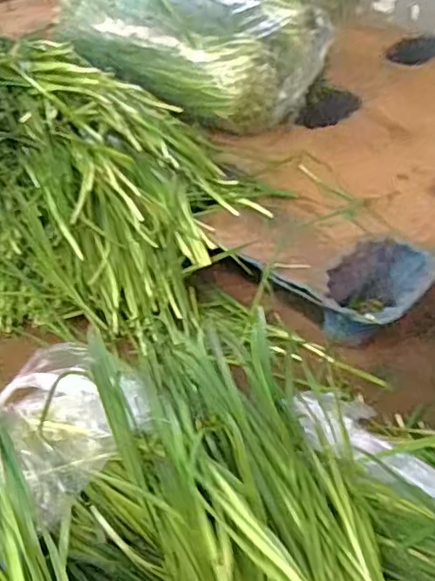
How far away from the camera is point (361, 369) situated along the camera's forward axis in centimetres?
105.1

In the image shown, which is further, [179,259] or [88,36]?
[88,36]

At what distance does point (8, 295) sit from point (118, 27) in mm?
630

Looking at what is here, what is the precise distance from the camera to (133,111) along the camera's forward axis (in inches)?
45.36

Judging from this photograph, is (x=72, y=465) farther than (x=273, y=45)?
No

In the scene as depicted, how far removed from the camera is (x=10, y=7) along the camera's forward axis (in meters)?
1.840

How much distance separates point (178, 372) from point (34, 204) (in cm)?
50.8

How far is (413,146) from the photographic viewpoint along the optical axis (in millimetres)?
1362

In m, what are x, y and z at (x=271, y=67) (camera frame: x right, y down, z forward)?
(0.093, -0.415, 1.245)

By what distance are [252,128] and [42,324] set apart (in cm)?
59.8

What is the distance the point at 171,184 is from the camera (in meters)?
1.102

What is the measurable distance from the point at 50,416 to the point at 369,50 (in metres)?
1.421

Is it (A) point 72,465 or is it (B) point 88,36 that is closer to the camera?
(A) point 72,465

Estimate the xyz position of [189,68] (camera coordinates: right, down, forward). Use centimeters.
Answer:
(-6.5, -42.9, 126.6)

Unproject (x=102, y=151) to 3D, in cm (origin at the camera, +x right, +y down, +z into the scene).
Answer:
(-20.9, -23.7, 107.7)

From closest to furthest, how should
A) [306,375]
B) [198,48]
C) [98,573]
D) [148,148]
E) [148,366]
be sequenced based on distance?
[98,573] → [148,366] → [306,375] → [148,148] → [198,48]

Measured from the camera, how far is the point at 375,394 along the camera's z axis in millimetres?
1013

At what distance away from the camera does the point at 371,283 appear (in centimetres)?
110.9

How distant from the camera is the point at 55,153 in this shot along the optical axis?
105.2 centimetres

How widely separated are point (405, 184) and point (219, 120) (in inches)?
15.09

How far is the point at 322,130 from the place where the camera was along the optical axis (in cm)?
142.6

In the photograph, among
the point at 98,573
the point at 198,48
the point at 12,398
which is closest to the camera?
the point at 98,573

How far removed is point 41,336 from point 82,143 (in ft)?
1.136
